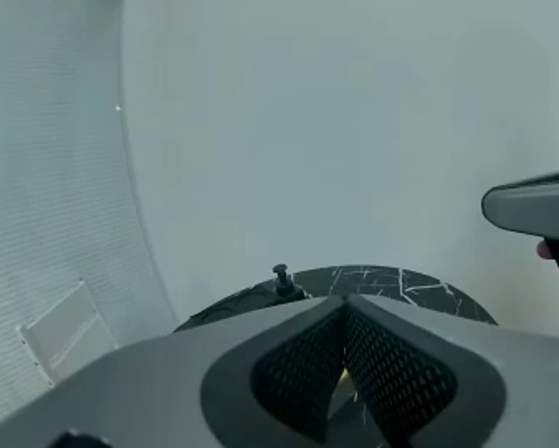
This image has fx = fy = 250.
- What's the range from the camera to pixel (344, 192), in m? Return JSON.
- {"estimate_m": 0.847}
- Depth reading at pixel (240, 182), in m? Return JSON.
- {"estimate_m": 1.121}
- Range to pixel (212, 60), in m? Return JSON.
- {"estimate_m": 1.042}
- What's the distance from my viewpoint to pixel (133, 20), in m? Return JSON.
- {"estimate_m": 1.080}
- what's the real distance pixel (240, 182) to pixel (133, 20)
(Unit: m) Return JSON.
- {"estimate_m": 1.138}
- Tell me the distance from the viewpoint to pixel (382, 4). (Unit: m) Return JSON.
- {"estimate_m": 0.559}
